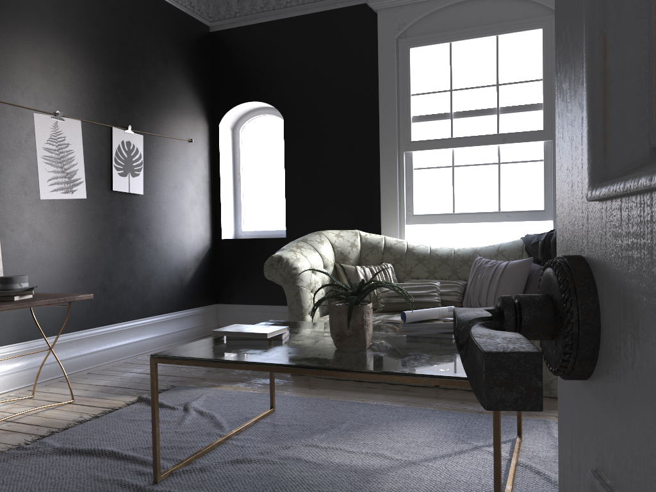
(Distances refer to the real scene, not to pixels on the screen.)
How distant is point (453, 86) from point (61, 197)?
364cm

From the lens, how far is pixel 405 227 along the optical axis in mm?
5632

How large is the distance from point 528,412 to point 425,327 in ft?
3.87

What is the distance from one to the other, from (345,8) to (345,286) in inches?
169

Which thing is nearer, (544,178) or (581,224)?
(581,224)

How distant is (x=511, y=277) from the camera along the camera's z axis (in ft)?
14.2

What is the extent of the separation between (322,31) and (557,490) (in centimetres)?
508

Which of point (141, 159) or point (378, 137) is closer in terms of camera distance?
point (141, 159)

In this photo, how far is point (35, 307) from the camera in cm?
434

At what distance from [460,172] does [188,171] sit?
2.86 m

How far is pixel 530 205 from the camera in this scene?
525cm

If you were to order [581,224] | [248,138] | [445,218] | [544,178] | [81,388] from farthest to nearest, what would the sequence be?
1. [248,138]
2. [445,218]
3. [544,178]
4. [81,388]
5. [581,224]

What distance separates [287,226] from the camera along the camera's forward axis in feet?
20.5

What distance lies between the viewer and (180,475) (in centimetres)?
253

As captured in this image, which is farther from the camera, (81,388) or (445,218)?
(445,218)

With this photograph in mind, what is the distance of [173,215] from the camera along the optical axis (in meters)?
5.90

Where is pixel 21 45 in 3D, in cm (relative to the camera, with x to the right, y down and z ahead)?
(-229, -159, 425)

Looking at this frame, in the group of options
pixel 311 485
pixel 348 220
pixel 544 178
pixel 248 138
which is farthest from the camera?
pixel 248 138

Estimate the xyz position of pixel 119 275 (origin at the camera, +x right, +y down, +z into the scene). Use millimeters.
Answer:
(-1899, 162, 5172)

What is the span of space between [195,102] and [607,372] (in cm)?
643

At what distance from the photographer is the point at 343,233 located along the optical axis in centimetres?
514

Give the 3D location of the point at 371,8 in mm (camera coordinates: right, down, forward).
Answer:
(441, -2538, 5797)

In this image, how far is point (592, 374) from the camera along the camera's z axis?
34cm
